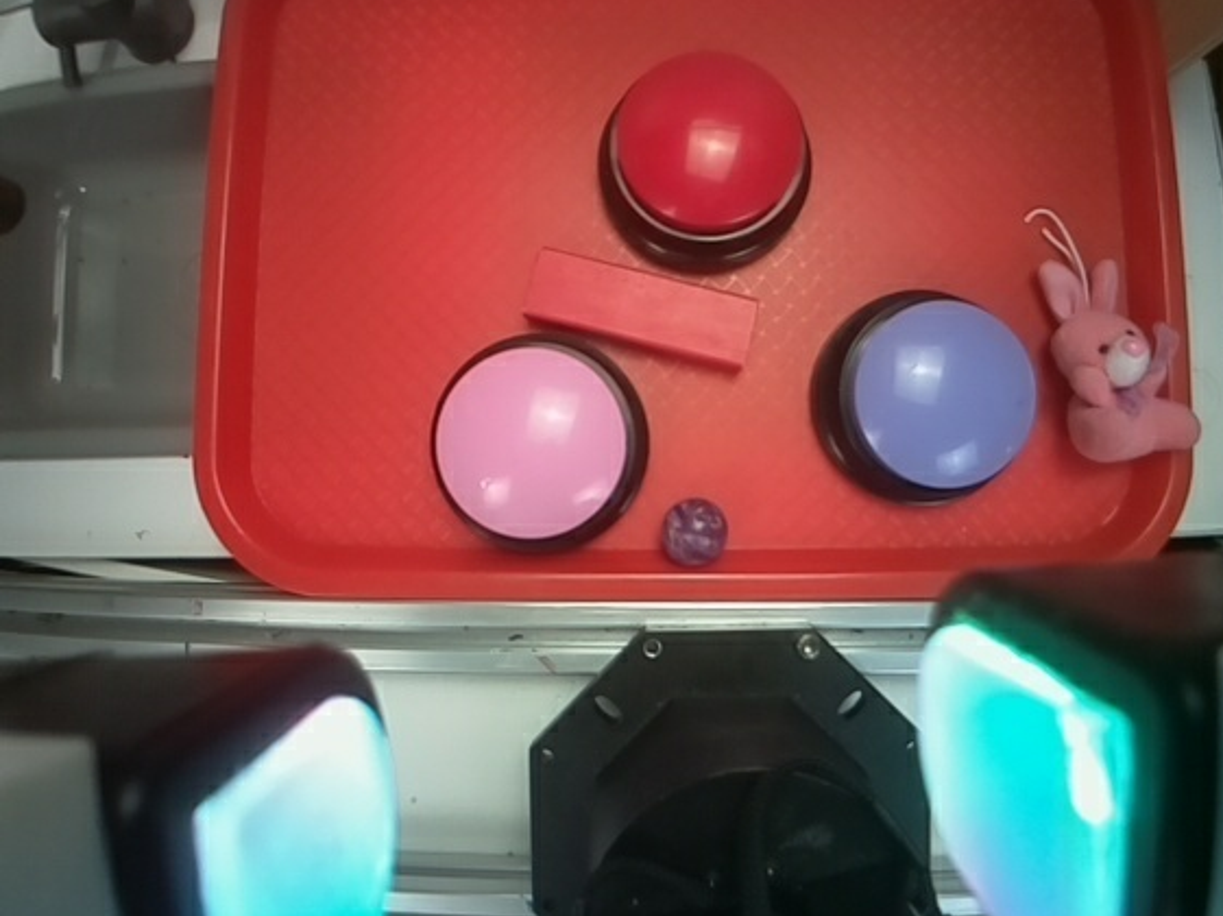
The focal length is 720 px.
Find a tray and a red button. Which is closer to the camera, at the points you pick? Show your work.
Tray: at (428, 57), depth ≈ 30.5 cm
Red button: at (709, 155), depth ≈ 26.5 cm
Depths: 26.5 < 30.5
Answer: red button
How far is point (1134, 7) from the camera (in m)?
0.290
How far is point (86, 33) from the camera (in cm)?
27.6
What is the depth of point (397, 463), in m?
0.294
